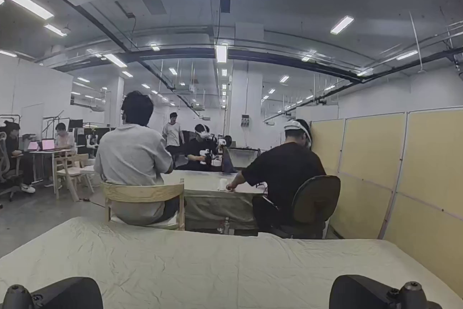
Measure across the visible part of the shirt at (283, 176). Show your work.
Actual size ≈ 45.9 cm
Edges: (268, 193), (309, 149)
Size in pixels = √((309 - 268)² + (193 - 149)²) = 60 px
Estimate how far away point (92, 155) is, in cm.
537.4
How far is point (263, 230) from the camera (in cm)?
175.8
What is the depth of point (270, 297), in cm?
59.3
